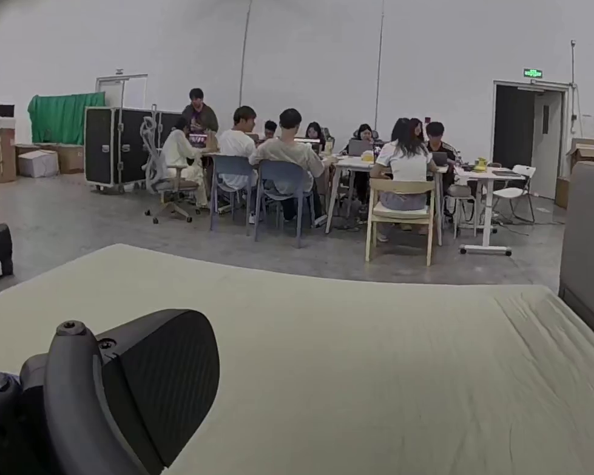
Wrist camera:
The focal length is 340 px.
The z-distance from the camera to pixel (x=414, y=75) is 5.2 m.
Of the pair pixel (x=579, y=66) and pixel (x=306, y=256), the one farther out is pixel (x=579, y=66).
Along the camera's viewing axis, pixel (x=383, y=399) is 0.7 m out.
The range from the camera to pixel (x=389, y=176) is 2.8 m.
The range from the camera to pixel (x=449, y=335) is 0.9 m.
